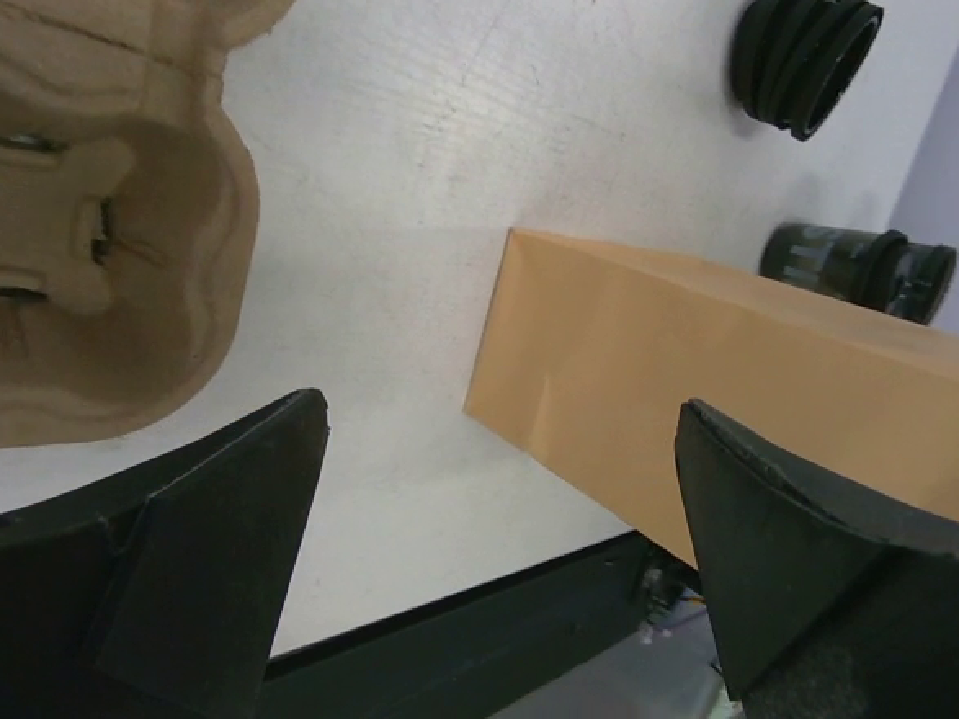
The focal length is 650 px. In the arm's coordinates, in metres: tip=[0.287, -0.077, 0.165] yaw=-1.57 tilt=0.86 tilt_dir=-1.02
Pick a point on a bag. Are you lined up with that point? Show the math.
Bag: at (735, 378)
Spot straight below the gripper: (229, 243)
Offset right in the picture ≈ 0.131 m
Offset up in the picture ≈ -0.049 m
Picture right, in the arm's axes = (cos(yaw), sin(yaw)) = (cos(-1.57), sin(-1.57)) = (0.001, -1.000)
Picture up, in the arm's axes = (-sin(yaw), cos(yaw)) = (1.000, 0.001)
Move = offset right × picture right + offset up × picture up = 0.131 × (0.001, -1.000) + (-0.049) × (1.000, 0.001) = (-0.049, -0.131) m
New position = tip + move = (0.287, -0.077) + (-0.049, -0.131) = (0.238, -0.208) m
Length of the move = √((-0.049)² + (-0.131)²) = 0.140 m
Lined up (within 0.02 m)? 0.140 ≥ 0.02, so no
